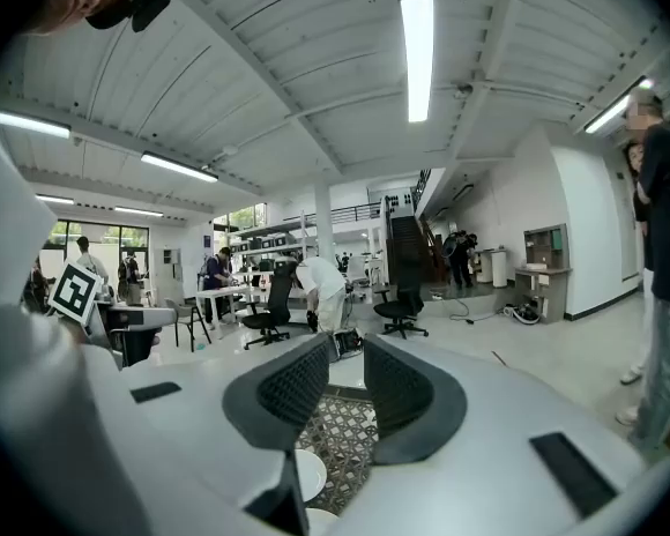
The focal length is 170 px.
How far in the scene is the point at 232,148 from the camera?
1738 millimetres

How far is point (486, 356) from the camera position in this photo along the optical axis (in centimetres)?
134.7

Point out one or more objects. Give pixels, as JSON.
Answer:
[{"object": "plate", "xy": [307, 474]}]

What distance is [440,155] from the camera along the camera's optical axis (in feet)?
7.630

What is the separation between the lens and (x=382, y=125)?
6.047 ft

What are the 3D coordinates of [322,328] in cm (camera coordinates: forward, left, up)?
(202.3, 14.6, -71.4)

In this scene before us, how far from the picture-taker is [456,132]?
5.684ft

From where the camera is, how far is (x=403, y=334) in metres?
2.059

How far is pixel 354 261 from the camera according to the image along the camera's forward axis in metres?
3.508

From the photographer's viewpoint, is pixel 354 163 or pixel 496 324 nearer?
pixel 496 324

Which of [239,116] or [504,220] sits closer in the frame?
[239,116]

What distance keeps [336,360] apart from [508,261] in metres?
3.751

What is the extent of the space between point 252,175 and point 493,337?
4677mm

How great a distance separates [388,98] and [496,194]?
3.184m

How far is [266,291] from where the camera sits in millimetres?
3229

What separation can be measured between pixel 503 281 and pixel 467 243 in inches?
41.88

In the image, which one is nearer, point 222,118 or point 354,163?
point 222,118

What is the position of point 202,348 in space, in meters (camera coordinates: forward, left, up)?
(2.199, 1.964, -1.219)
